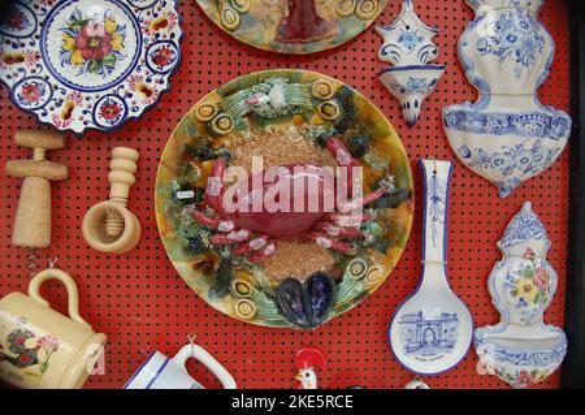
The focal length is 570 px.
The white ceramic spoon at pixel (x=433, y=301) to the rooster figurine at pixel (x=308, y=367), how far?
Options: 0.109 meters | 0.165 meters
0.165 meters
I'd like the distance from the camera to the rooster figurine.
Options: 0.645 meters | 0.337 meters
0.645 meters
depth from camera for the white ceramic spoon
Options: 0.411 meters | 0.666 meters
0.666 meters
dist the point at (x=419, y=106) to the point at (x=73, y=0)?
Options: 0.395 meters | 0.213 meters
0.395 meters
